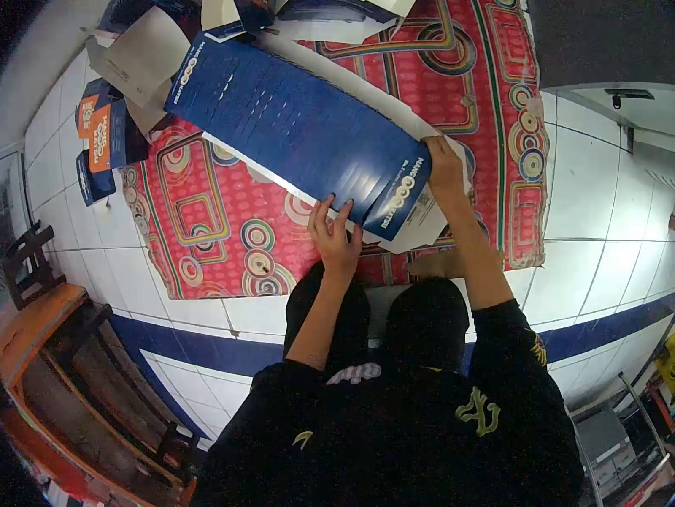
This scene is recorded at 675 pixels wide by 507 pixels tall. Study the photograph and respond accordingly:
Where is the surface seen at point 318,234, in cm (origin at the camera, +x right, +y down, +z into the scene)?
(-3.0, -3.1, 41.8)

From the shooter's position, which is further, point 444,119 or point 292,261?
point 292,261

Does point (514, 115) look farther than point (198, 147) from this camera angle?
No

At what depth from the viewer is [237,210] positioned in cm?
58.3

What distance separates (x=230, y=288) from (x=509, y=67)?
2.863ft

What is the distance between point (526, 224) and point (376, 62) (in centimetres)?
50.0

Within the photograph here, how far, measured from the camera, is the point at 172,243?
2.109 ft

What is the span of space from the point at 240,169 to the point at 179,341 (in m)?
0.720

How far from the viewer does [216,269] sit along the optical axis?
0.653m

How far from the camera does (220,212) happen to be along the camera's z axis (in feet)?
1.930

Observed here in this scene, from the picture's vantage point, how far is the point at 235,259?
0.633m

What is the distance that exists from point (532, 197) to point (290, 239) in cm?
58.1

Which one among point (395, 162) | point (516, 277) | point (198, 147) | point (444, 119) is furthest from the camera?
point (516, 277)

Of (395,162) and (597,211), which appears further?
(597,211)

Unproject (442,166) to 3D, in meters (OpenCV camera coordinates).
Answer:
(0.160, -0.136, 0.364)

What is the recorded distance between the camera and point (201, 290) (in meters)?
0.680

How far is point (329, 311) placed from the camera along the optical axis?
0.419 meters

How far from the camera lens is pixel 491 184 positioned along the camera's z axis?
0.486 m

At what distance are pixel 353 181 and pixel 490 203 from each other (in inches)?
13.22

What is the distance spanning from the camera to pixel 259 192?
21.83 inches

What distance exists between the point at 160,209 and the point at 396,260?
2.147 feet

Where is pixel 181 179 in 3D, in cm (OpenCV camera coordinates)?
(-40.6, -18.7, 56.3)

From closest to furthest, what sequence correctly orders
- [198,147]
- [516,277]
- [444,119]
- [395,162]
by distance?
1. [395,162]
2. [444,119]
3. [198,147]
4. [516,277]
